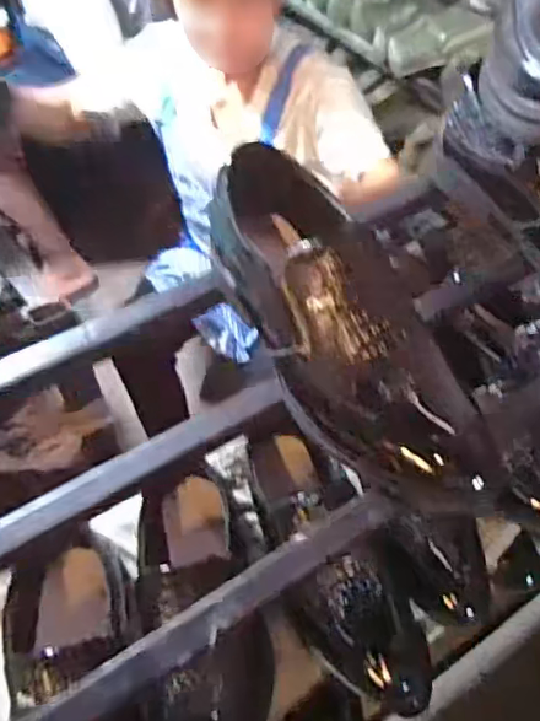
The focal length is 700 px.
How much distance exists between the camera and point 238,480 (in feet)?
2.223

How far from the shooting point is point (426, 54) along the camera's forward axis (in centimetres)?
144.0

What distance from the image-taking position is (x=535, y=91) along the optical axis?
0.435m

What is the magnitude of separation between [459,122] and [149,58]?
1059 mm

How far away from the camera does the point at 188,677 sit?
0.513 metres

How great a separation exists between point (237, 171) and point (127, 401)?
958 mm

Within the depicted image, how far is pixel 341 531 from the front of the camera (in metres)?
0.399

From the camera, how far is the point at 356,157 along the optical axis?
3.774 feet

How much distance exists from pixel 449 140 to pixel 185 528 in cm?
39.6

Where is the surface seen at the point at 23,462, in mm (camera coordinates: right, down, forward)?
(-339, 151, 1059)

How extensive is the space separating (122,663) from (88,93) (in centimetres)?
125.4

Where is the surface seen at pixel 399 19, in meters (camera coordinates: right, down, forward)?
(0.279, -0.697, 1.479)

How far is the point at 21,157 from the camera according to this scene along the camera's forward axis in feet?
5.305

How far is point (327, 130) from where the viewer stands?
1142 millimetres

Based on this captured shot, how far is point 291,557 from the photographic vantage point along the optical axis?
15.34 inches

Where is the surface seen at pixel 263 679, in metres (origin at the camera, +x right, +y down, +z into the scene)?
(-0.002, 0.256, 0.550)
